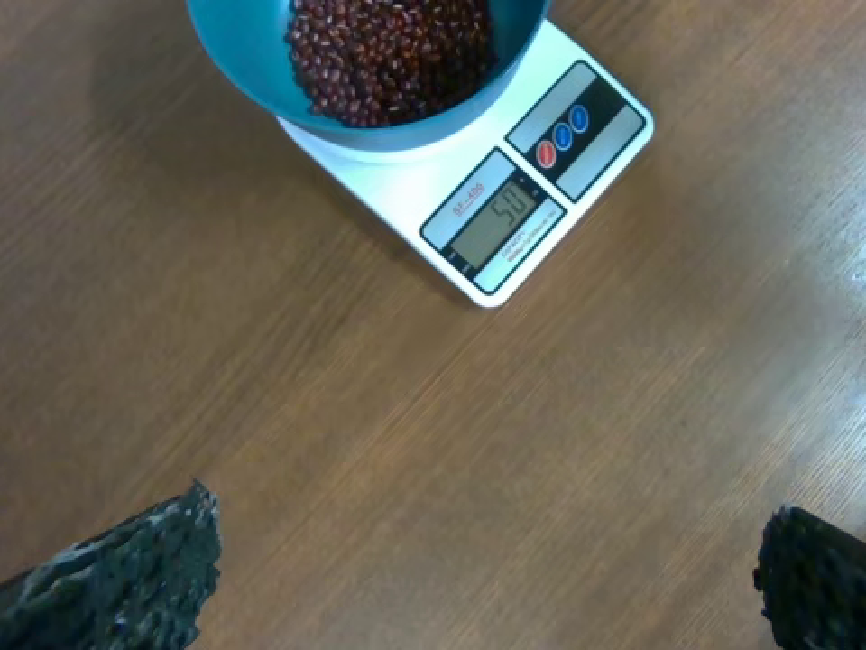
Q1. How much left-right adjustment before the fingers are lined up with the blue bowl at pixel x=239, y=26 in centimeters? Digits only. Use signs: + is left.
A1. 12.8

Q2. sideways offset the white scale at pixel x=484, y=195 vs gripper
(in centimeters) Digits only. Positive means left.
A2. 0.8

Q3. Vertical offset of the blue bowl at pixel x=239, y=26 w.r.t. gripper axis, end-effector frame. (in centimeters) Digits only. Count up as positive.
A3. 7.9

